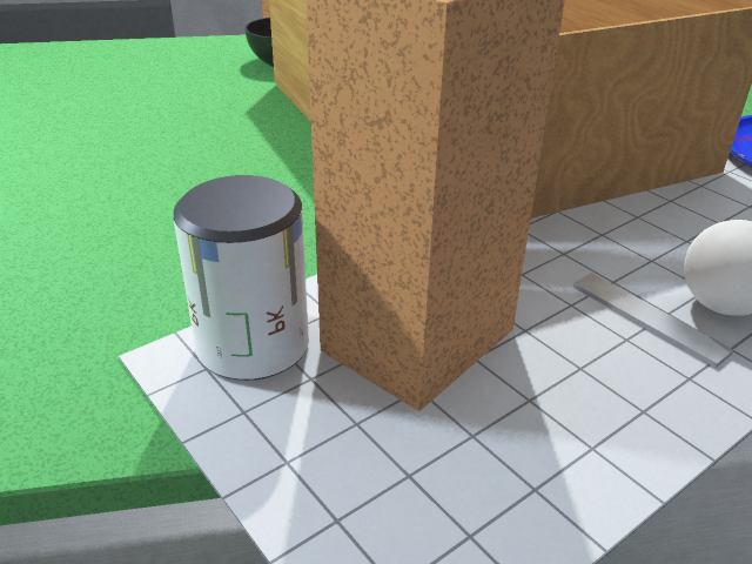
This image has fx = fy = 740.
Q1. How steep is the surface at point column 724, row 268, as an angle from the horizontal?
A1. 64°.

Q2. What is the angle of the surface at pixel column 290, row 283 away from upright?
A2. 0°.

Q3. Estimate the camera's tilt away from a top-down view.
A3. 54°.

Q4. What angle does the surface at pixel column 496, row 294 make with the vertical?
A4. 0°.

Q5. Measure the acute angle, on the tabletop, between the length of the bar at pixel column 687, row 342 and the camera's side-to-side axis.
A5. 50°.

